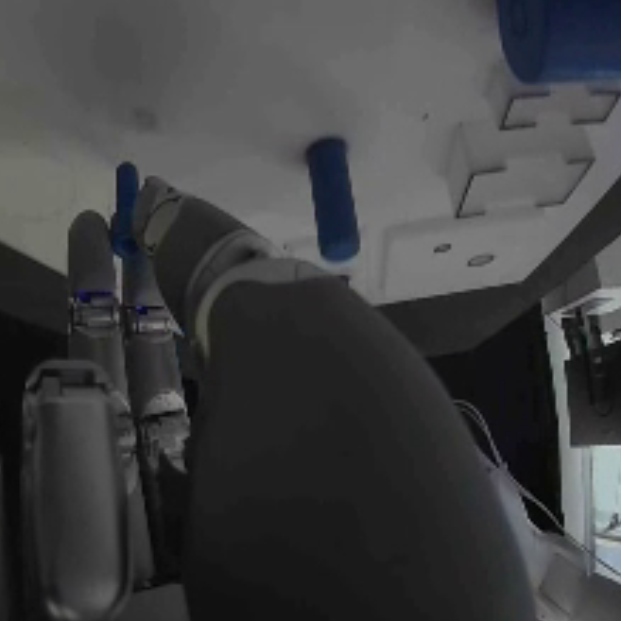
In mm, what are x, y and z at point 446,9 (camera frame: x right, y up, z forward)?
(50, 81, 115)

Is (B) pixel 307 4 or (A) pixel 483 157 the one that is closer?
(B) pixel 307 4

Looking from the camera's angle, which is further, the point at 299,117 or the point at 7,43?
the point at 299,117

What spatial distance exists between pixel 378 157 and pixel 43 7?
0.150 metres

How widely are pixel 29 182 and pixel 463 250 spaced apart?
0.926 feet

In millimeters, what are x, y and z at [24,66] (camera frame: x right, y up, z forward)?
(-80, 61, 83)

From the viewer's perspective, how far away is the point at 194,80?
11.0cm

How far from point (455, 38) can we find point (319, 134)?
0.196 ft

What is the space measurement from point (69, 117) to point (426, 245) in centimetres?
22.8

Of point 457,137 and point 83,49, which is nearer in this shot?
point 83,49

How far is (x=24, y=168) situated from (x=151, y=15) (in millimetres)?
101

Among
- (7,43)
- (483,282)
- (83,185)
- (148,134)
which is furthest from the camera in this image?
(483,282)

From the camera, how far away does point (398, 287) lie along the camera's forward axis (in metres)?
0.351

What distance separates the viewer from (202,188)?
165 millimetres

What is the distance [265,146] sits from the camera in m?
0.146

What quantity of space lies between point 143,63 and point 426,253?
0.229m

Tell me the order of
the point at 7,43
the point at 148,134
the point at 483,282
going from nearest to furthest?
the point at 7,43 → the point at 148,134 → the point at 483,282

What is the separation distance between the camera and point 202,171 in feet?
0.505

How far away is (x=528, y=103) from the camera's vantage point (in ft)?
0.462

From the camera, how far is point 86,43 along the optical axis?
0.282ft

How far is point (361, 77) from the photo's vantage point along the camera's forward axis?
0.407 feet

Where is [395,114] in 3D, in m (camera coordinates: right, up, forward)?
(0.039, 0.067, 0.159)

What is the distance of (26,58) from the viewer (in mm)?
81
